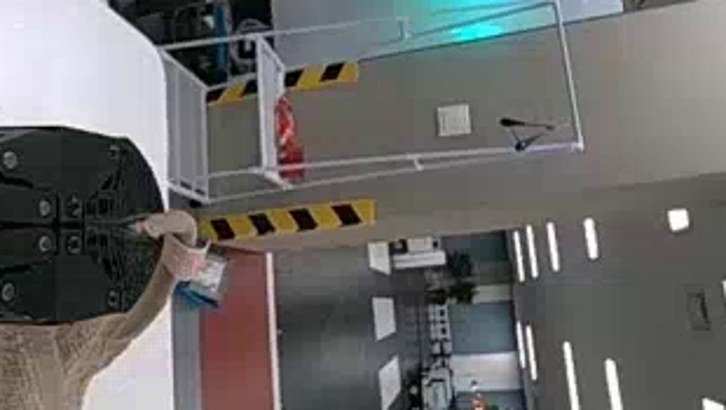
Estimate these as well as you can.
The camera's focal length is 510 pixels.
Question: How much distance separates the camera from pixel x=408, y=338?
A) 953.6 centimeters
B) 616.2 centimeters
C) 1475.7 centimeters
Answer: A) 953.6 centimeters

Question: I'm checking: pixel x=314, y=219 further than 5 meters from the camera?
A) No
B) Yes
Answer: A) No

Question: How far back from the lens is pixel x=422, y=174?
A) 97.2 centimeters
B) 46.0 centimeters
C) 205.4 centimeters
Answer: C) 205.4 centimeters

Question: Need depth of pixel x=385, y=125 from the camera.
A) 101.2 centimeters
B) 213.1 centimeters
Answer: B) 213.1 centimeters

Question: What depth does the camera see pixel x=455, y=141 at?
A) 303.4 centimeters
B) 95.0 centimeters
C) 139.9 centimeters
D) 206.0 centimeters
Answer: D) 206.0 centimeters

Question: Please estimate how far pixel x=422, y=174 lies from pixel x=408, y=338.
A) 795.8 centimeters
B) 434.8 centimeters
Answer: A) 795.8 centimeters

